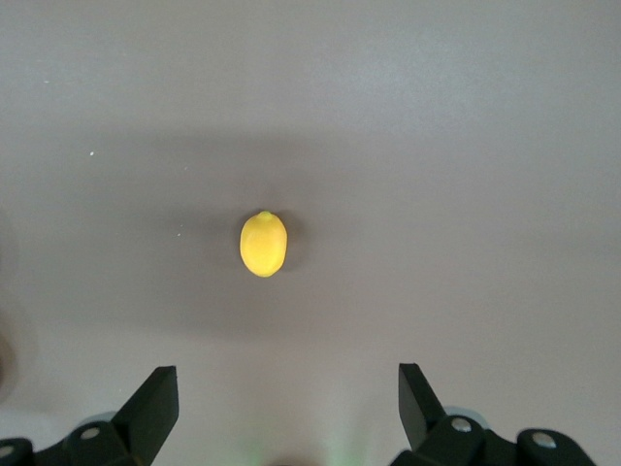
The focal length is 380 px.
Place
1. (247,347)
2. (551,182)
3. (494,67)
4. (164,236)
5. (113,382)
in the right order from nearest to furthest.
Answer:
(494,67)
(551,182)
(164,236)
(247,347)
(113,382)

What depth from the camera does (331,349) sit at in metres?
0.594

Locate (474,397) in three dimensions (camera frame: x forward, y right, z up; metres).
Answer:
(0.606, 0.263, -0.265)

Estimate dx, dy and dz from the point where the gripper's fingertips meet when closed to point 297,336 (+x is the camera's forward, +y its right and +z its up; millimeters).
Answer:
(426, -14, -100)

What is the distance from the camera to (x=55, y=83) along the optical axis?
49.1 centimetres

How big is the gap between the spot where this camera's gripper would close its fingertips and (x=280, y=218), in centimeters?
37.8

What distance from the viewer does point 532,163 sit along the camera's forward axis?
0.486 metres

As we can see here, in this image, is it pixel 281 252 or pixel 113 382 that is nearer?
pixel 281 252

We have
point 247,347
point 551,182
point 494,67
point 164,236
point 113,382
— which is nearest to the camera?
point 494,67

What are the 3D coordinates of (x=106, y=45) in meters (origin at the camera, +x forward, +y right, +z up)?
(0.472, -0.263, 0.241)

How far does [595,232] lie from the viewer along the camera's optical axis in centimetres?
51.0

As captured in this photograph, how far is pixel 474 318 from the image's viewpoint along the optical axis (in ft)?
1.843

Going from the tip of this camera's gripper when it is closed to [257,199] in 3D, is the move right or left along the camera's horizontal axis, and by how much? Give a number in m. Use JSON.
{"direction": "left", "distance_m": 0.066}

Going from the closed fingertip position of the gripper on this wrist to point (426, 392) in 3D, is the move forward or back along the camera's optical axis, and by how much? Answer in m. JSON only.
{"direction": "back", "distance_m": 0.043}

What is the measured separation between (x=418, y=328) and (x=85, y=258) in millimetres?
519

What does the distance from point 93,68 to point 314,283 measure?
415mm

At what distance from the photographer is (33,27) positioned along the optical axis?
18.55 inches

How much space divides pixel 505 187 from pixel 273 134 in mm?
317

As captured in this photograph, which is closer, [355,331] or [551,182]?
[551,182]

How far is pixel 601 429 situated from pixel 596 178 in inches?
16.71

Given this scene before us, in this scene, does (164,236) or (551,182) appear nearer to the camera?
(551,182)

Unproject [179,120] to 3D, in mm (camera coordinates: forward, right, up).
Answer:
(497, -177, 151)

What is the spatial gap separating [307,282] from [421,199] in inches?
7.99

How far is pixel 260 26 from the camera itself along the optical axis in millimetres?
455

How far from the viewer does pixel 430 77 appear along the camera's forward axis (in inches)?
18.16

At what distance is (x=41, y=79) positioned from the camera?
0.490 meters

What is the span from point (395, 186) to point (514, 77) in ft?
0.636
